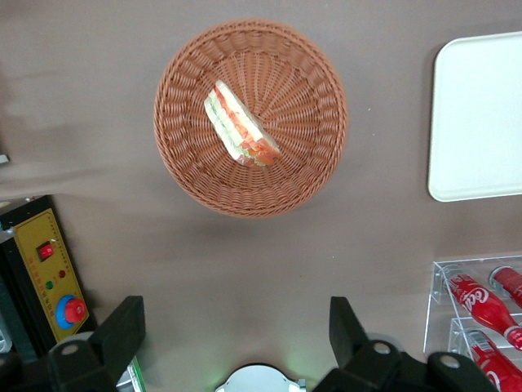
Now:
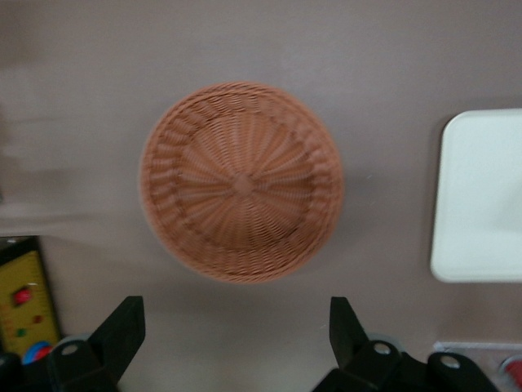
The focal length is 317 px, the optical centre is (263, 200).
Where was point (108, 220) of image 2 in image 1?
[120, 172]
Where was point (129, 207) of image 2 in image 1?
[141, 157]
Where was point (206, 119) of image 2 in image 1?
[213, 61]
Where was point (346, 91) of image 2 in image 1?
[344, 25]
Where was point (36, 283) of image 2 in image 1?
[55, 240]
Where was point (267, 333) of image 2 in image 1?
[281, 268]
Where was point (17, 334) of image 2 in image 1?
[46, 286]
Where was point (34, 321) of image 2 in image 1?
[59, 275]
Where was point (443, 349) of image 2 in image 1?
[439, 266]
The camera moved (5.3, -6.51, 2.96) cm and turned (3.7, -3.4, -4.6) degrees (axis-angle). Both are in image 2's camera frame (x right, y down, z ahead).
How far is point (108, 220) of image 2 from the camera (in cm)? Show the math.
Match in image 1: (120, 172)
Lens distortion: small
With the camera's turn undone = (120, 172) rotated by (-3.7, 3.4, 4.6) degrees = (144, 183)
Shift in y = 183 - 220 = -37 px
Pixels from centre = 183 - 200 = -17 px
Depth = (focal length · move down - pixels from centre · move ahead) / shift = (317 · (-6.51) - (-17) · 2.96) / (-37) = (-2063.67 - (-50.32)) / (-37) = -2013.35 / (-37) = 54.4 cm
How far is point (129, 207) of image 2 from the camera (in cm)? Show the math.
Match in image 1: (141, 157)
Lens distortion: small
With the camera's turn undone = (141, 157) rotated by (-3.7, 3.4, 4.6) degrees = (166, 170)
Shift in x = 166 - 129 = 37 px
Pixels from centre = 166 - 263 = -97 px
Depth = (focal length · move right - pixels from centre · move ahead) / shift = (317 · 5.3 - (-97) · 2.96) / 37 = (1680.1 - (-287.12)) / 37 = 1967.22 / 37 = 53.2 cm
